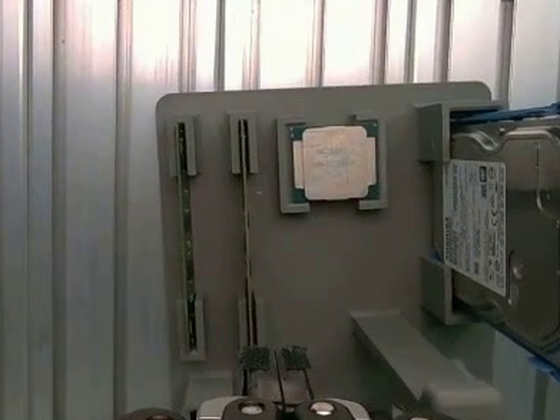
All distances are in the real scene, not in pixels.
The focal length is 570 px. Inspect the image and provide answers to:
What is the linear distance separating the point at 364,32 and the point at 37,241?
0.24 meters

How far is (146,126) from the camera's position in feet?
1.13

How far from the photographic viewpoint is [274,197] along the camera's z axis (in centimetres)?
35.0

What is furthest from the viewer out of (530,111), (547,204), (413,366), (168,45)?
(168,45)

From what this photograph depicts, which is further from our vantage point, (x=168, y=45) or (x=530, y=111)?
(x=168, y=45)

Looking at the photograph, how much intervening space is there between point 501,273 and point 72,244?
0.810 ft

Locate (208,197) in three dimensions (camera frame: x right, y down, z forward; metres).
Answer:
(-0.044, -0.008, 0.346)

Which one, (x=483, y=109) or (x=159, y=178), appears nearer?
(x=483, y=109)

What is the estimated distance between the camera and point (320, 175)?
0.34m

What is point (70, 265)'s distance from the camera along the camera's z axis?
0.35 m

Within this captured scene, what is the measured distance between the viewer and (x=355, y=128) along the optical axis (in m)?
0.34

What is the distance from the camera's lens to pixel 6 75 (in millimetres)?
334

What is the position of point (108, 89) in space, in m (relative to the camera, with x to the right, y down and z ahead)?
(-0.107, -0.075, 0.342)

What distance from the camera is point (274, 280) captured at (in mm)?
356

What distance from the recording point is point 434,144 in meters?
0.33

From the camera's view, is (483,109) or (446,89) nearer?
(483,109)

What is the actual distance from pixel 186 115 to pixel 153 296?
116 mm

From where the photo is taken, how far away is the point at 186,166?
12.75 inches

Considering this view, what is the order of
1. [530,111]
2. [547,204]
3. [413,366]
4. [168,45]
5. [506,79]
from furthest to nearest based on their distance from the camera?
1. [506,79]
2. [168,45]
3. [413,366]
4. [530,111]
5. [547,204]

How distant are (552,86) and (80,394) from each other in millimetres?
361

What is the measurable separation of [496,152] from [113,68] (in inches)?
8.83

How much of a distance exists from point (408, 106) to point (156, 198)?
16.7 centimetres

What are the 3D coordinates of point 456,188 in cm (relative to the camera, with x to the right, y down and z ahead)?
(9.7, -1.2, 31.9)
